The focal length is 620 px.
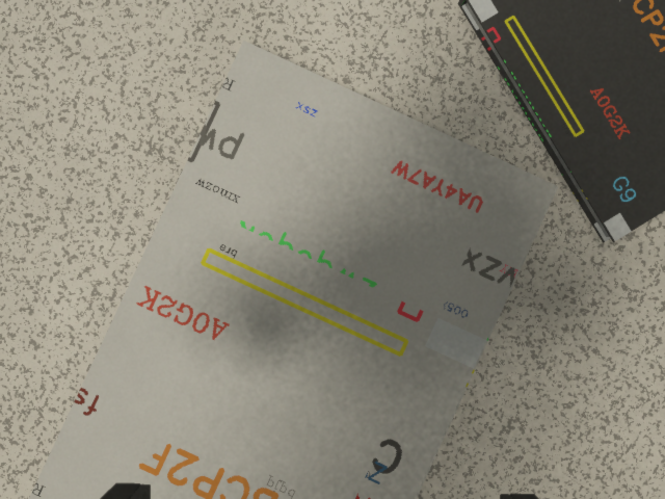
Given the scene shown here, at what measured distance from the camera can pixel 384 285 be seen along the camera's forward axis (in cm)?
24.9

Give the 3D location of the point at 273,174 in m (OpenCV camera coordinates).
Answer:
(-0.023, -0.030, 0.249)

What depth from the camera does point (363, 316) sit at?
249mm

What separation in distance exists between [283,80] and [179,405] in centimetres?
13.6

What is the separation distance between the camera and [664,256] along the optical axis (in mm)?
260

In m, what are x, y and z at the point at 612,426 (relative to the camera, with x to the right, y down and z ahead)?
(0.116, 0.074, 0.258)

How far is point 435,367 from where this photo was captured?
249mm

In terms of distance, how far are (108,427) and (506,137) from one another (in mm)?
200

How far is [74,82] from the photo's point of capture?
0.258 meters

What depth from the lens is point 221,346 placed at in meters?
0.248

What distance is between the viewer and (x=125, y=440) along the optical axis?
246 millimetres

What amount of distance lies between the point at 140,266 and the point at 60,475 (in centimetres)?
8.8

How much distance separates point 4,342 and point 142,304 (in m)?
0.062

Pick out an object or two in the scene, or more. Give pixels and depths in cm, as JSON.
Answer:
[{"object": "book", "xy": [300, 303], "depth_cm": 24.8}]

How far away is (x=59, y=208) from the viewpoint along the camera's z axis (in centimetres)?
25.7
